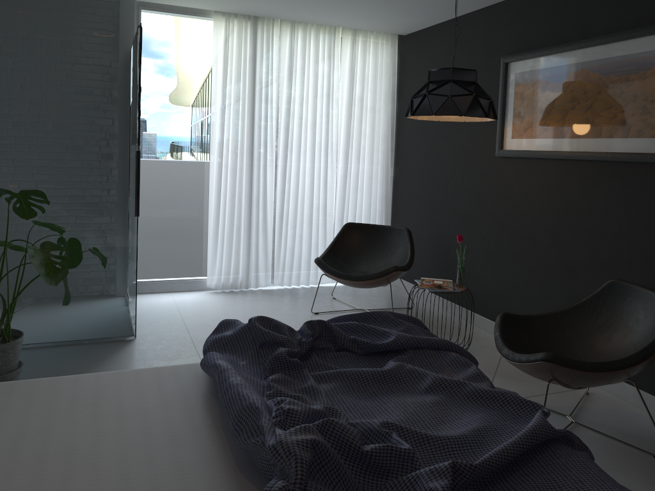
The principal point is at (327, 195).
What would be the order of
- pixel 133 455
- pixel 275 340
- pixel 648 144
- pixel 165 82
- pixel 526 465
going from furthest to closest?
pixel 165 82, pixel 648 144, pixel 275 340, pixel 133 455, pixel 526 465

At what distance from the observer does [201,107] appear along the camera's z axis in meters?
5.08

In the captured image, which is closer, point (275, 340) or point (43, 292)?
point (275, 340)

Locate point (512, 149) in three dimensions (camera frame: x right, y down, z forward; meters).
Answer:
(1.33, -0.33, 4.05)

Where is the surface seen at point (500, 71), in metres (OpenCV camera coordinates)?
(1.26, -0.90, 4.13)

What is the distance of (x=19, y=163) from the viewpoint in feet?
11.4

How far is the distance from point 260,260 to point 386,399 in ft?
11.7

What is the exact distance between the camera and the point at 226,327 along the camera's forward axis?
7.56 feet

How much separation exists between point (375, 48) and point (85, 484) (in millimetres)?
4707

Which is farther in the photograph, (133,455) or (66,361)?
(66,361)

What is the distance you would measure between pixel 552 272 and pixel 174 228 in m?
3.17

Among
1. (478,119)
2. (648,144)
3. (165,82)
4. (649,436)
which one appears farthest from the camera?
(165,82)

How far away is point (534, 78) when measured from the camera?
3842mm

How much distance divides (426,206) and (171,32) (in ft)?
8.96

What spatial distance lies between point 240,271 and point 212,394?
10.6 ft

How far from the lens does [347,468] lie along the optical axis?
1.35m

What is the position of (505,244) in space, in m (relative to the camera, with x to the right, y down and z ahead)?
(1.30, 0.36, 4.11)

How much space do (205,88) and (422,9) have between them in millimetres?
2006

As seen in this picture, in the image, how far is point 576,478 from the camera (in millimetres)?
1433

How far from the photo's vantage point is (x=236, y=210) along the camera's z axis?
5.17 metres

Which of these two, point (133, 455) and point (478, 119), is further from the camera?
point (478, 119)

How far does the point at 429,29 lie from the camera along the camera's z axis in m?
5.10

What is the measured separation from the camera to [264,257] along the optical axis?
207 inches
